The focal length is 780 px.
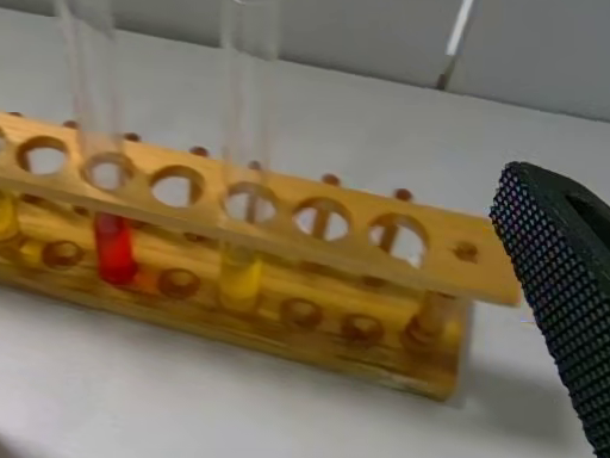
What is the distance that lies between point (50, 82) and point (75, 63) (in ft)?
0.747

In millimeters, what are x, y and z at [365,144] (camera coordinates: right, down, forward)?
(32, -49, 470)

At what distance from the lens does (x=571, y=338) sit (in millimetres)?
111

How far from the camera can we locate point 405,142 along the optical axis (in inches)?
18.75

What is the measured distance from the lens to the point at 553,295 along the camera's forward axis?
11.6 centimetres

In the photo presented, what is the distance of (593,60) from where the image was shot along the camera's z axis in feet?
1.571

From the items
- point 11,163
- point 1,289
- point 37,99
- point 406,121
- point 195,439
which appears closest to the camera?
point 11,163

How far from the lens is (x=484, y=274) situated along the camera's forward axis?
0.306 meters

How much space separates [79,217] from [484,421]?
214 mm

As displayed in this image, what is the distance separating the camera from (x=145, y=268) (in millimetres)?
371

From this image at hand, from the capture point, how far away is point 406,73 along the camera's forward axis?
507mm

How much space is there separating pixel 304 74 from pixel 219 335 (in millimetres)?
209

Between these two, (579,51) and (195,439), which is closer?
(195,439)

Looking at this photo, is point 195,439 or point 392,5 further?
point 392,5

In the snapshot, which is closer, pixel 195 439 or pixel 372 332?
pixel 195 439

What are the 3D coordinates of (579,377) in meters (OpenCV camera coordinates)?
(0.034, 0.019, 0.109)

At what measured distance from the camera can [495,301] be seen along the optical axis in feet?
0.997

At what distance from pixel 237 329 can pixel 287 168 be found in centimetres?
12.2

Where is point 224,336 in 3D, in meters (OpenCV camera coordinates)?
(-0.039, 0.050, 0.363)

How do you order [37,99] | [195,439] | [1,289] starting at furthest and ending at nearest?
[37,99] > [1,289] > [195,439]

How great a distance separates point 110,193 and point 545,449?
217 mm

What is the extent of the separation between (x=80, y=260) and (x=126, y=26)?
21.2cm

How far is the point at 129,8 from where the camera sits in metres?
0.506
